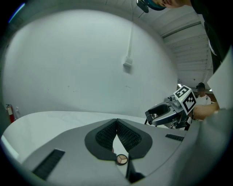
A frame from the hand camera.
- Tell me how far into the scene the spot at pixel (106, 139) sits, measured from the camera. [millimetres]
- 66 millimetres
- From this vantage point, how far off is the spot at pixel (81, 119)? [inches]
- 13.8 inches
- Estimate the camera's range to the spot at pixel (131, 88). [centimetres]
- 64.1 centimetres
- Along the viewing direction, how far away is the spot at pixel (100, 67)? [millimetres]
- 496 millimetres
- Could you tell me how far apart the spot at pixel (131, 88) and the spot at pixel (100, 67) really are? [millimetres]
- 417 millimetres
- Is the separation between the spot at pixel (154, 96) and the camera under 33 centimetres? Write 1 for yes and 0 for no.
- 0
